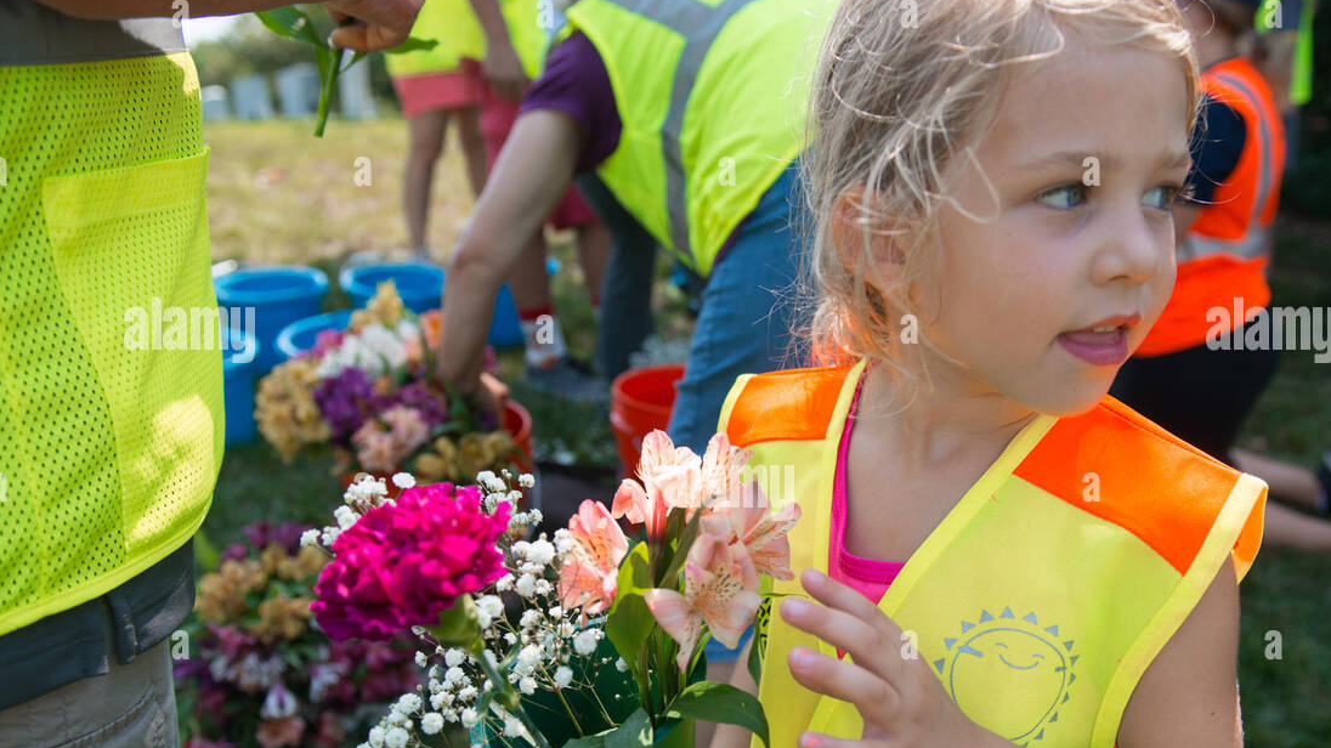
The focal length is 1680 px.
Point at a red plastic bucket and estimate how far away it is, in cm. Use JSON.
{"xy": [640, 409], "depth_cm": 295.1}
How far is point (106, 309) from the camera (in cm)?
157.9
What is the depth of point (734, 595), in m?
1.44
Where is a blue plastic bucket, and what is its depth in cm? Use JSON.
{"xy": [270, 299], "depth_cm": 414.7}
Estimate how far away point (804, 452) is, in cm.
171.0
